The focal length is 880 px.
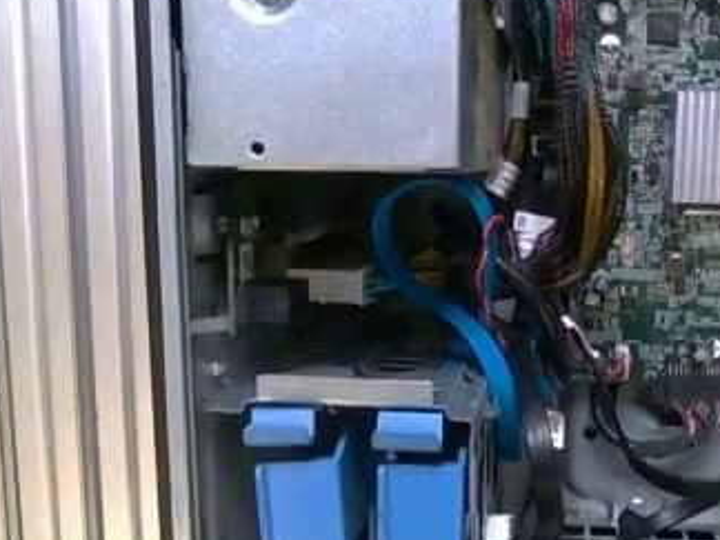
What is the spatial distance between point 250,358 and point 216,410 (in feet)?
0.07

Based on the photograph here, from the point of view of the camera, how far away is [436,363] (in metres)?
0.24

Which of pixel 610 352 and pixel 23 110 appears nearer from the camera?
pixel 610 352

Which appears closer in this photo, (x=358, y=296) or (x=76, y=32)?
(x=358, y=296)

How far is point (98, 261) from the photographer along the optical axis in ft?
1.29

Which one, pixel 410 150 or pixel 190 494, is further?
pixel 190 494

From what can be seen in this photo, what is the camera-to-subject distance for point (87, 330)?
1.315 ft

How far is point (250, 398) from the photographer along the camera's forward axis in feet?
0.73

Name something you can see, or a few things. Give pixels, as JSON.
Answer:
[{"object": "blue cable", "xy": [476, 332]}]

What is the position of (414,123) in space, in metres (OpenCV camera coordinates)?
(0.012, -0.032, 0.195)

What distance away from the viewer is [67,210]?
39.5cm

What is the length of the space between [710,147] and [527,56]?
74 mm

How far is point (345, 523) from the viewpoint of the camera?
0.22 metres

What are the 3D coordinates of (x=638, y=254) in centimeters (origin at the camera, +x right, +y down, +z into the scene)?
(10.6, -0.6, 32.6)

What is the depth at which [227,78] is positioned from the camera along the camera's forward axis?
0.666 ft

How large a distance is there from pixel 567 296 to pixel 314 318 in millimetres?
104

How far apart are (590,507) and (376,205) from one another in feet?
0.52

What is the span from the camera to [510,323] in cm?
26.9
